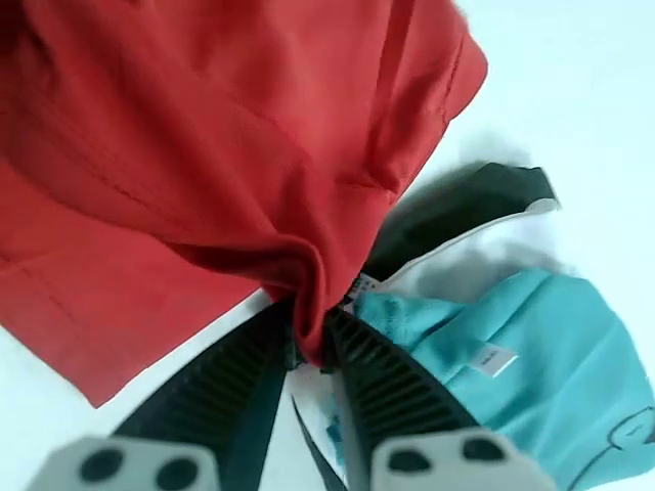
For this image, determine the depth of pixel <363, 28>.

About 18.8 cm.

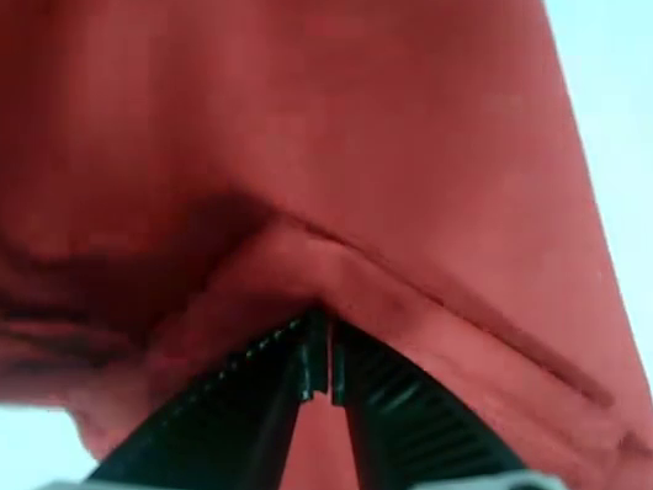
For this image, determine the depth of pixel <420, 453>.

About 8.7 cm.

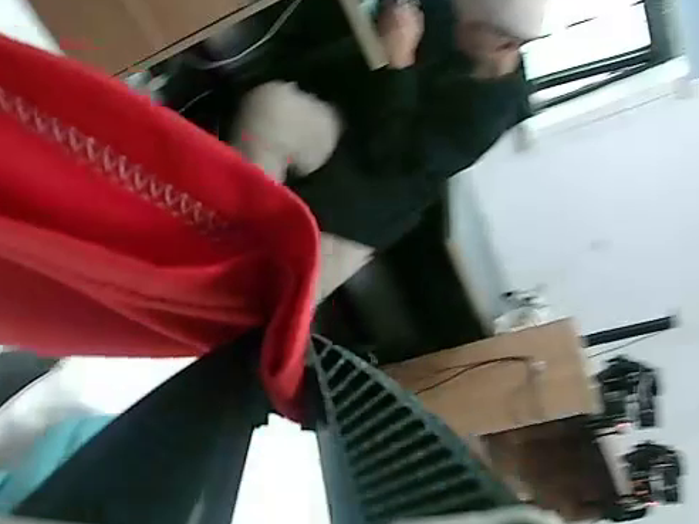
For this image, determine the depth of pixel <622, 497>.

About 186.8 cm.

